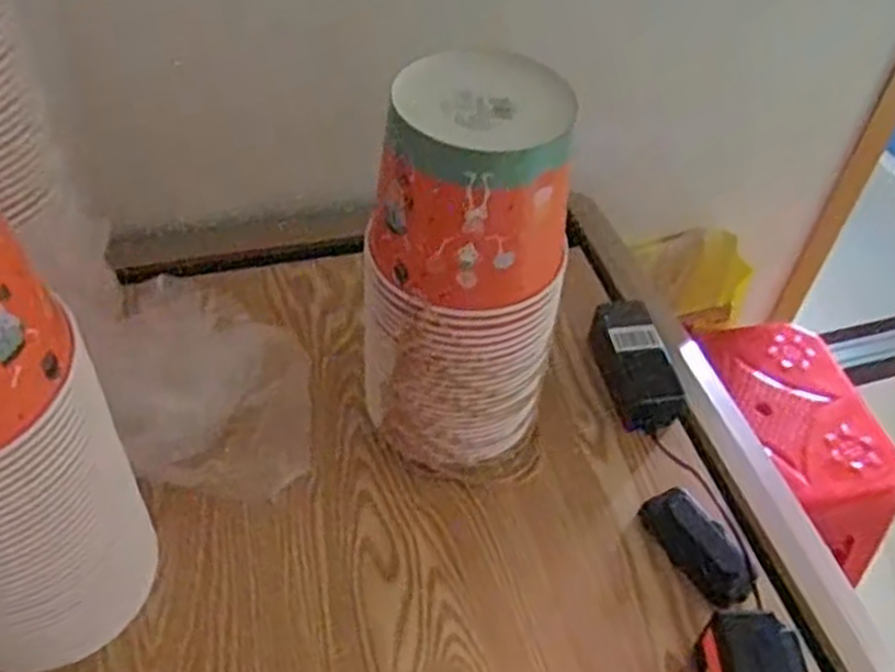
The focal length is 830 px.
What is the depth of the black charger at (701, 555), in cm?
70.9
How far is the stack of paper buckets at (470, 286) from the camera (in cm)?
68.2
